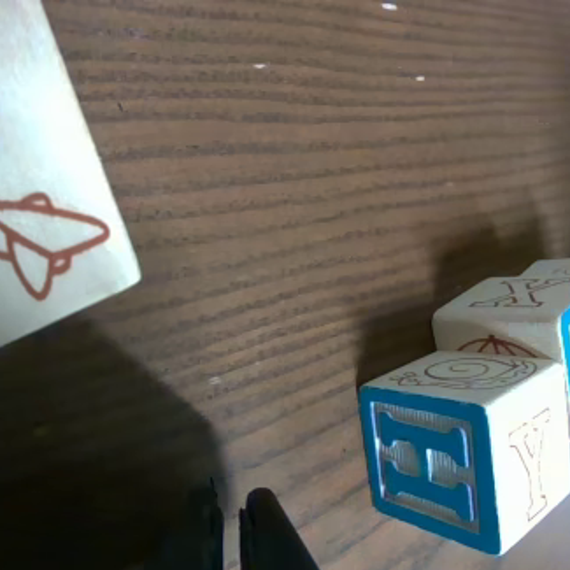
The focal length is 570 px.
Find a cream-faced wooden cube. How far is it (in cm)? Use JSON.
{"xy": [463, 413], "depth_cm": 10.2}
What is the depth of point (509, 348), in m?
0.12
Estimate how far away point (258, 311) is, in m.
0.11
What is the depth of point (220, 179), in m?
0.10
